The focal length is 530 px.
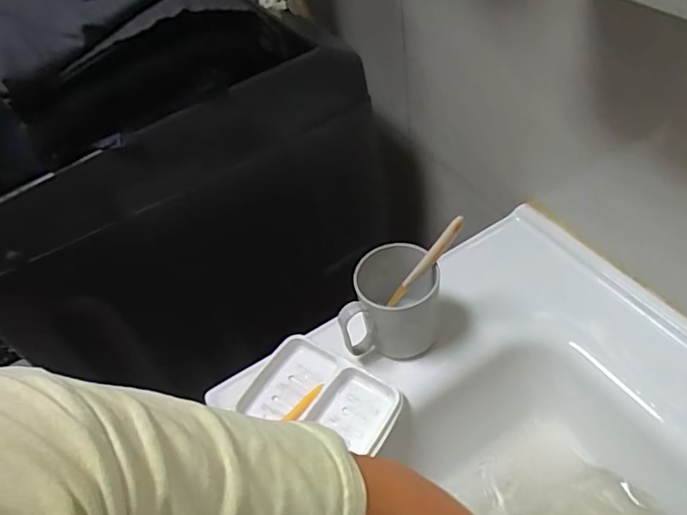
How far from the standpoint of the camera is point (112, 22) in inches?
17.26

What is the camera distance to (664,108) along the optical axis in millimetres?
502

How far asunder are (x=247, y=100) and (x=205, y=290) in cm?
31.4

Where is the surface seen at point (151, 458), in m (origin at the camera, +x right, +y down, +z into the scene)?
(-0.073, 0.077, 0.207)

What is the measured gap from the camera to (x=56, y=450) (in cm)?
18.1

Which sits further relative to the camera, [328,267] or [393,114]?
[328,267]

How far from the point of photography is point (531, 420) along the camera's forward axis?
582 mm

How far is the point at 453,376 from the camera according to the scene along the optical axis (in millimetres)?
569

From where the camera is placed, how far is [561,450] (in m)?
0.572

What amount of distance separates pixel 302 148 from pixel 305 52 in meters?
0.133

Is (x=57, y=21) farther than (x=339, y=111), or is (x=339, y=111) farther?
(x=339, y=111)

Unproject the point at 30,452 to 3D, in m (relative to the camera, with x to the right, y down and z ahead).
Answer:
(-0.100, 0.062, 0.175)

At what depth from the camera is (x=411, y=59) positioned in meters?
0.648

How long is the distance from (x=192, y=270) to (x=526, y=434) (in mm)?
481

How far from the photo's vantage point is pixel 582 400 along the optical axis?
1.837ft

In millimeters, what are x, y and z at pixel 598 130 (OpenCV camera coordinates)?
(283, -141, 568)

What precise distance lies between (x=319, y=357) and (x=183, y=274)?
279 millimetres

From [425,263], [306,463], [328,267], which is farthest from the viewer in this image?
[328,267]

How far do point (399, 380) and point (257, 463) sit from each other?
33.1cm

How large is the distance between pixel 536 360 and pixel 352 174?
1.116ft

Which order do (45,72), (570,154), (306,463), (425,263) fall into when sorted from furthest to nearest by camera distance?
(570,154) → (425,263) → (45,72) → (306,463)

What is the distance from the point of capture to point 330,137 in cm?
66.1

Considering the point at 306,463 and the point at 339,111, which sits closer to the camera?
the point at 306,463
